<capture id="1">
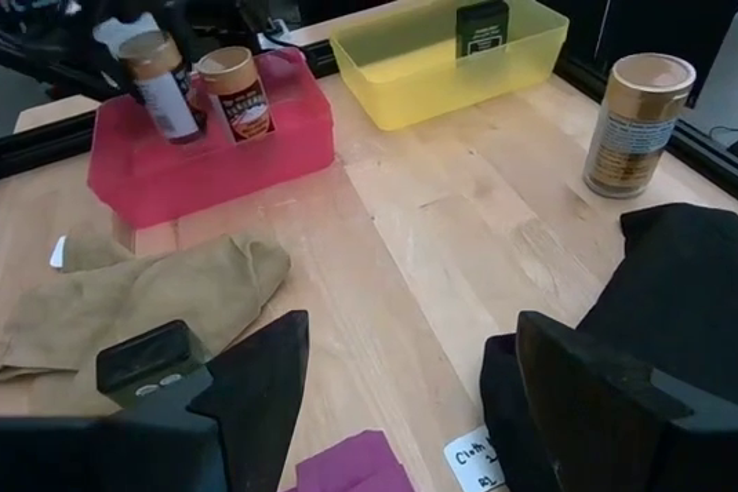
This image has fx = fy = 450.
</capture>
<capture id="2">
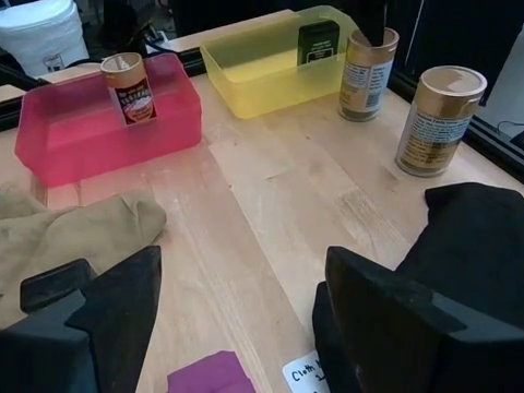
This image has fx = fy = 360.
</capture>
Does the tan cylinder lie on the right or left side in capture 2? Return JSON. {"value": "right"}
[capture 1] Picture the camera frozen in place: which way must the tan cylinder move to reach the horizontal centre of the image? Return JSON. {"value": "left"}
